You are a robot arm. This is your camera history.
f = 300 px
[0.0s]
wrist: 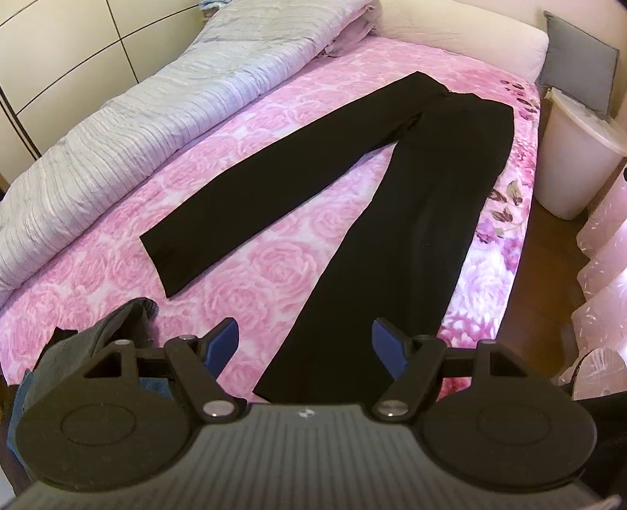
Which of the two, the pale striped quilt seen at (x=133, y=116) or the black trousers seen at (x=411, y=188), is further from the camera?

pale striped quilt

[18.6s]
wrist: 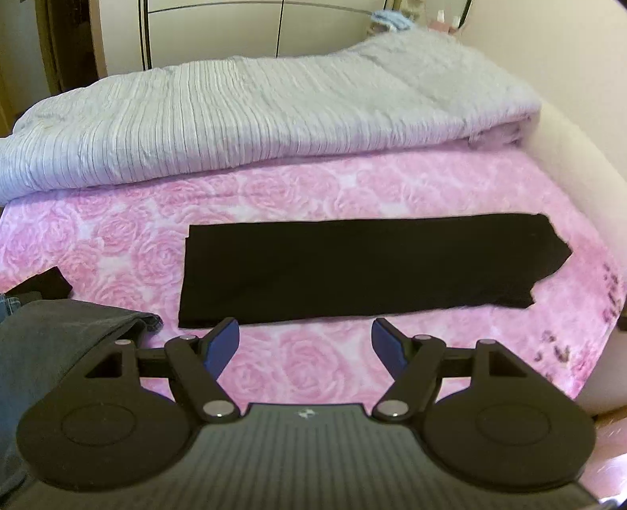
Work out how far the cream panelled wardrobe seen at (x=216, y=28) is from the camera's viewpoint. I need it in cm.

148.2

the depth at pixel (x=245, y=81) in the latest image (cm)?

76.2

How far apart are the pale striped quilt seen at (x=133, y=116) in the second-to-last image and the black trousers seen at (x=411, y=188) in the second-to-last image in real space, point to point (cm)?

86.6

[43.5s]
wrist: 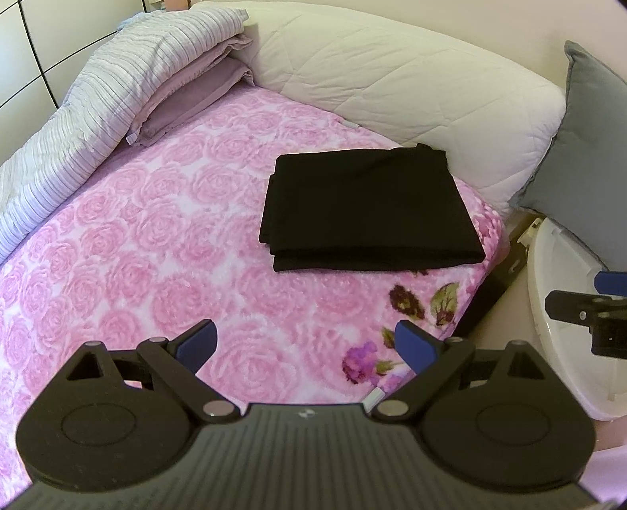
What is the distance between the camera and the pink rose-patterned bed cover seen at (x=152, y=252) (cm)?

51.6

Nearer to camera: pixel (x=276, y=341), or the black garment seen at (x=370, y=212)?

pixel (x=276, y=341)

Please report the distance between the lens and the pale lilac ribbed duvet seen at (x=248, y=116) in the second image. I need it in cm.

62.0

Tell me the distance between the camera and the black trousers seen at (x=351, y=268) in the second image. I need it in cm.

53.9

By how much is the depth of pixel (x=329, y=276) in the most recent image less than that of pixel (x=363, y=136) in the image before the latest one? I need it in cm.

26.6

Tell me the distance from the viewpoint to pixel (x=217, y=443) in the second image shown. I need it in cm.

5.0

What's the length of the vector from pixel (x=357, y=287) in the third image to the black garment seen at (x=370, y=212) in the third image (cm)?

12.4

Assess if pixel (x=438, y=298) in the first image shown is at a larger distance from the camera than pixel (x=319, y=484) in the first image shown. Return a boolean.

True

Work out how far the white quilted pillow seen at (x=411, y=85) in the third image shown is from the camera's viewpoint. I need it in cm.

54.4

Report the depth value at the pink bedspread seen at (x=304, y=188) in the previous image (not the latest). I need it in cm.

66.3

